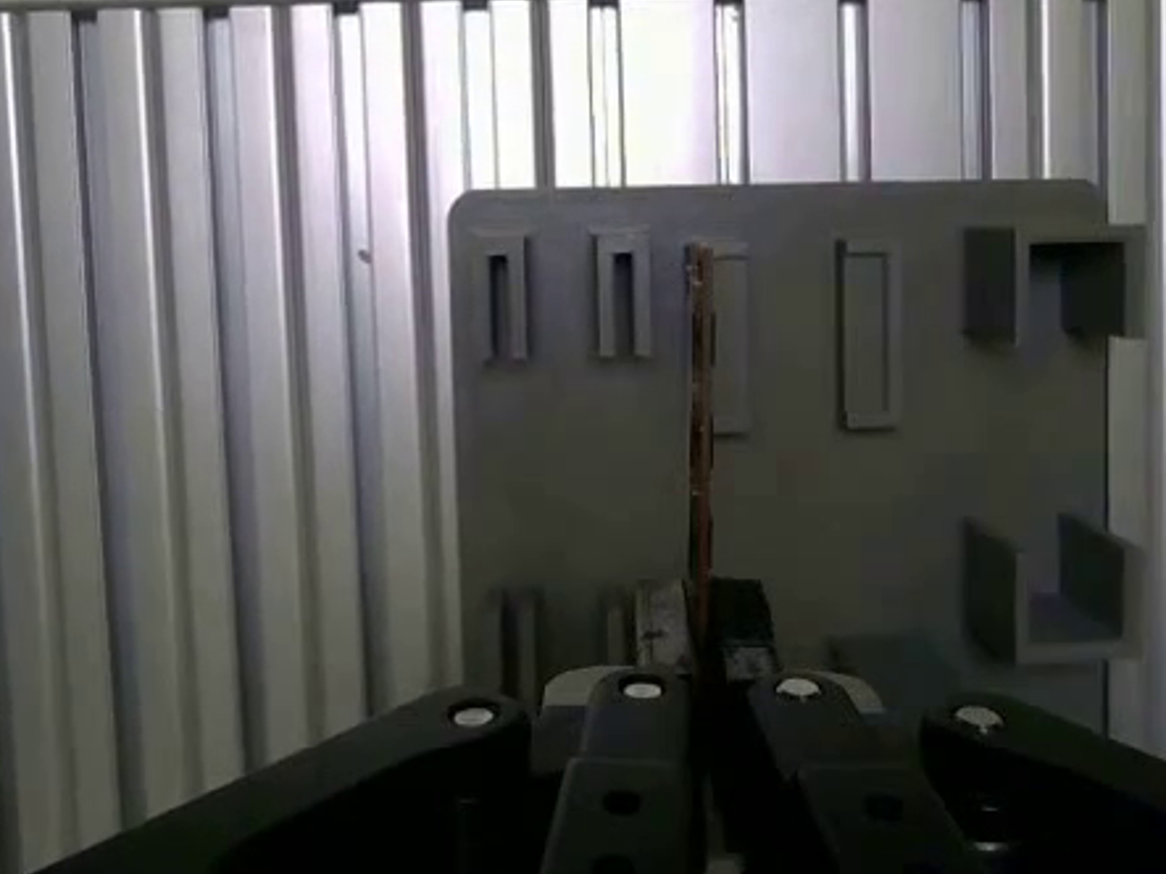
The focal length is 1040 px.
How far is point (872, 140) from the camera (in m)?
0.328
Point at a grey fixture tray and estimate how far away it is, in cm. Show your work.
Position in the image: (914, 330)
Opposite edges: (459, 452), (1104, 452)
Apparent size = 1104 - 459 = 645 px
True size ≈ 20.5 cm
Depth = focal length * true size / apparent size = 1040 * 20.5 / 645 = 33.1 cm
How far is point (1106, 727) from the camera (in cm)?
34.5
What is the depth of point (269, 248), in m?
0.322
